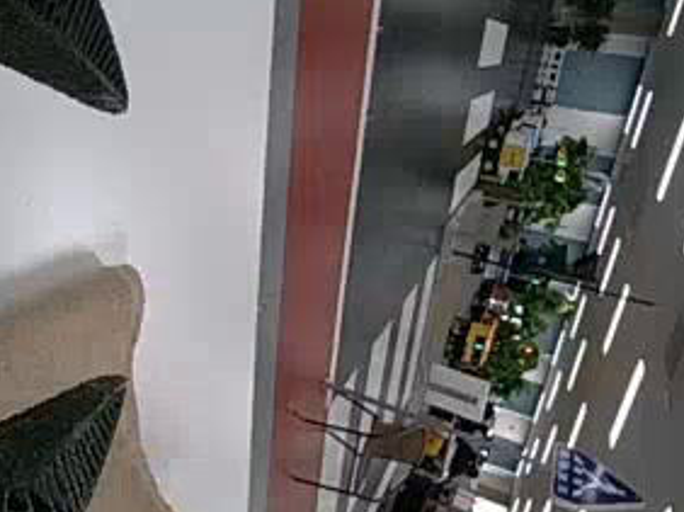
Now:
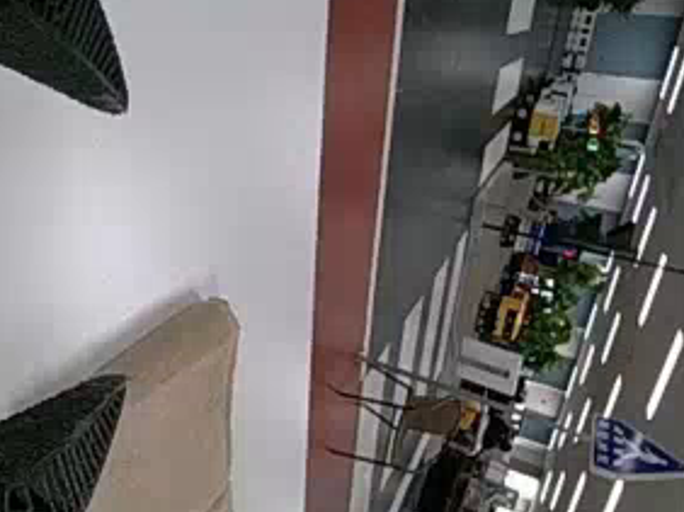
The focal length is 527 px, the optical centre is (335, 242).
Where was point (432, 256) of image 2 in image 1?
[402, 281]
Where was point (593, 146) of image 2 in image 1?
[560, 178]
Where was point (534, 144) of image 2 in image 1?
[504, 174]
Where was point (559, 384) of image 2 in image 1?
[526, 410]
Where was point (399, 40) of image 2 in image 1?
[370, 71]
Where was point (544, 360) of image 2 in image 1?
[512, 386]
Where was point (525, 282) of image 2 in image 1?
[494, 309]
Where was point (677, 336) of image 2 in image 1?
[639, 365]
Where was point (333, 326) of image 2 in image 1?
[299, 352]
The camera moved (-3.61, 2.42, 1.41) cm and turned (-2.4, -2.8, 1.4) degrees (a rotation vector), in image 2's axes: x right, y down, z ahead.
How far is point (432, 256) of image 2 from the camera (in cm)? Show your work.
Match in image 1: (402, 281)
Lens distortion: small
With the camera's turn undone = (402, 281) rotated by (2.4, 2.8, -1.4) degrees = (429, 257)
Shift in x = 429 - 432 = -3 px, too small to triangulate
Estimated depth ≈ 536.0 cm
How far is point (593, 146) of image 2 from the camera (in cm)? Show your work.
Match in image 1: (560, 178)
Lens distortion: small
With the camera's turn undone = (560, 178) rotated by (2.4, 2.8, -1.4) degrees = (591, 148)
Shift in x = 591 - 593 = -2 px, too small to triangulate
Estimated depth ≈ 870.5 cm
